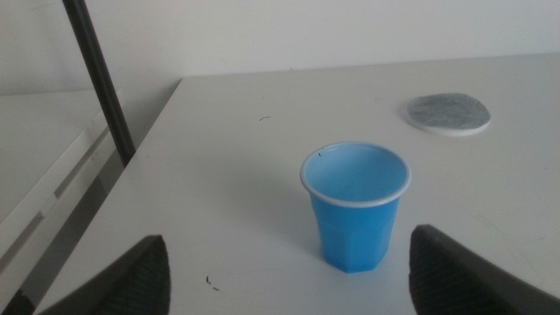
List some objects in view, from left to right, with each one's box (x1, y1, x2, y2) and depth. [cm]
blue cup: [300, 142, 410, 273]; 30.7 cm
gray round lid: [407, 93, 491, 136]; 45.5 cm

